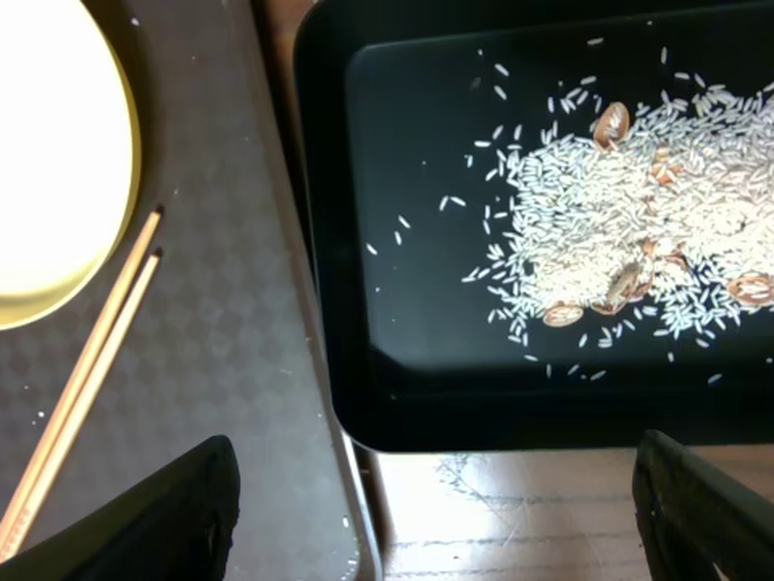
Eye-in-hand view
Horizontally, the yellow plate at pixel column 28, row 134 is offset from the gripper to the left.
Ignoring sideways offset, the black tray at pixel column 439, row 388 is ahead of the fingertips along the approach axis by 5.7 inches.
The approach depth from the fingertips to the yellow plate is about 7.5 inches.
Taken left-right from the claw, the black tray is located 0.2 inches to the right.
